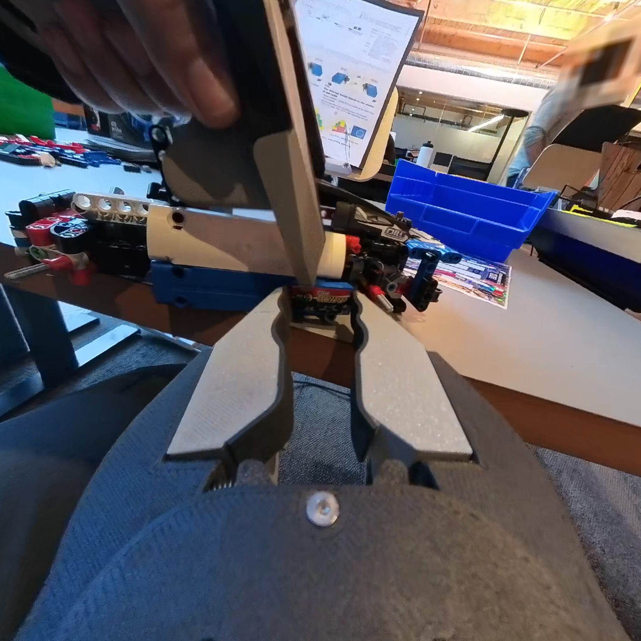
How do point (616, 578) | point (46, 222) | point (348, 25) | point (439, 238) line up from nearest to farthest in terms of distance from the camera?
point (46, 222)
point (439, 238)
point (348, 25)
point (616, 578)

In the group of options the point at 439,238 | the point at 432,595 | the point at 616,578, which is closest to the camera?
the point at 432,595

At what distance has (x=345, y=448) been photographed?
0.858 meters

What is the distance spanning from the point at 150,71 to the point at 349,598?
16.2 centimetres

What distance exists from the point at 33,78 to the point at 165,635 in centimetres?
19.0

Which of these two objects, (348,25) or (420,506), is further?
(348,25)

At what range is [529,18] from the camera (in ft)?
14.774

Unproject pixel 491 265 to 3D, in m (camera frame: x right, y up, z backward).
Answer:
(0.237, 0.076, -0.377)

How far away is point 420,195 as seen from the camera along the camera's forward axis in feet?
1.871

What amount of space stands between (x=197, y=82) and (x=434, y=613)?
0.441 feet

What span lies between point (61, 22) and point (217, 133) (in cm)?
6.2

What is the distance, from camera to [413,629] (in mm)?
37

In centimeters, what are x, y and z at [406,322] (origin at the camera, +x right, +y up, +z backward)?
(5.8, -0.1, -18.4)

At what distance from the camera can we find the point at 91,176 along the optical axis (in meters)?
0.371

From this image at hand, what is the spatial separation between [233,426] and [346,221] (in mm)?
118

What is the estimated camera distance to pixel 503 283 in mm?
310

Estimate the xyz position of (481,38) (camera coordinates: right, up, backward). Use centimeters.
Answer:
(293.0, 512.8, -495.0)

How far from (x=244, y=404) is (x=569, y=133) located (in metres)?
2.117

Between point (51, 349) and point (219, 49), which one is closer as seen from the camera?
point (219, 49)

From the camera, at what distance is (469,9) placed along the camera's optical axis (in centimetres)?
459.9

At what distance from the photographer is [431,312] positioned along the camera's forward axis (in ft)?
0.679

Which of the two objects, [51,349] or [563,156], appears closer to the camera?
[51,349]

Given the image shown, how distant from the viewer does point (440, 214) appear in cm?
40.5
